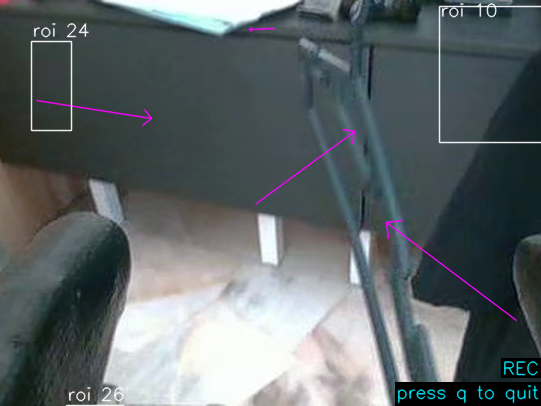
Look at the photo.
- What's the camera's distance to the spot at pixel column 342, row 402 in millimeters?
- The depth is 990mm.
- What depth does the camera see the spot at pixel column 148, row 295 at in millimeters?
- Looks like 1215mm.
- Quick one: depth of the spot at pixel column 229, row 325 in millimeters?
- The camera is 1140mm from the spot at pixel column 229, row 325.
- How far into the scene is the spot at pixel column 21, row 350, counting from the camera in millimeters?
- Roughly 64mm.
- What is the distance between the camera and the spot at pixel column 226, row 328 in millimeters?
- Looks like 1133mm.
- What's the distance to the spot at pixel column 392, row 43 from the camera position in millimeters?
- The spot at pixel column 392, row 43 sits about 816mm away.
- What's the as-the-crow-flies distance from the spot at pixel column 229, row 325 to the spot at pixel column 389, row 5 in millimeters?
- Just about 631mm.
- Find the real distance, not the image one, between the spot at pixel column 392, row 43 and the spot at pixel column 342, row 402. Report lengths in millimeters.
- It's about 570mm.
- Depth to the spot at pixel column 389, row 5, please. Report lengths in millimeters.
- 840mm or so.
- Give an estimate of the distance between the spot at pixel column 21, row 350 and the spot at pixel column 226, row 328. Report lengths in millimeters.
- Approximately 1093mm.
